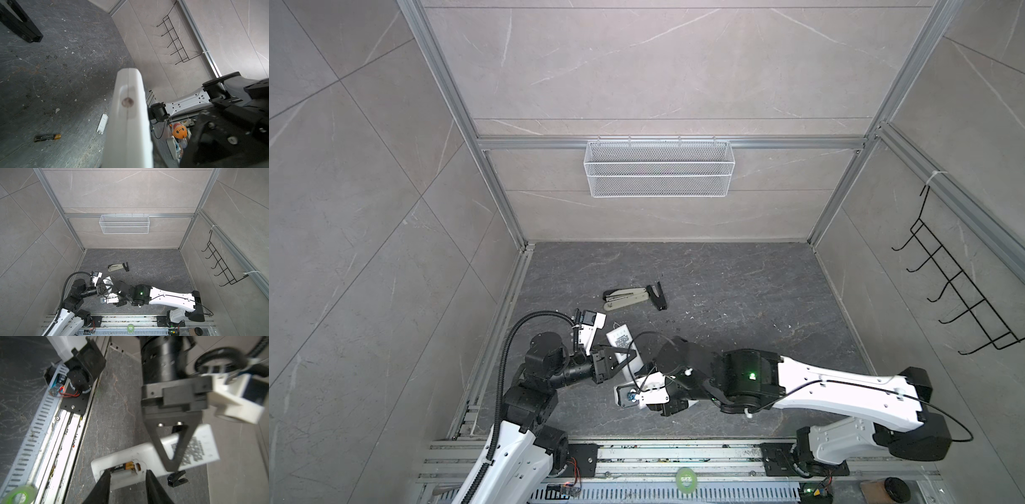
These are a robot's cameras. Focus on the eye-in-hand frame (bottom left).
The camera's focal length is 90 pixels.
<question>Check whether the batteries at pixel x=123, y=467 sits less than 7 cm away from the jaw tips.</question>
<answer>Yes</answer>
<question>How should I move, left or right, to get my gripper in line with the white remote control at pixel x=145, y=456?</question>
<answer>Right</answer>
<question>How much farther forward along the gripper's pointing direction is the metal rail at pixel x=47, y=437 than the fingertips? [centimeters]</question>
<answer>About 15.7 cm</answer>
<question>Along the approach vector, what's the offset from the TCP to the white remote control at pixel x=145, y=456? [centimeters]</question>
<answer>About 3.7 cm</answer>
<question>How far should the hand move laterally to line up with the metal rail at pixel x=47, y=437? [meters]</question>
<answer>Left by 0.225 m</answer>
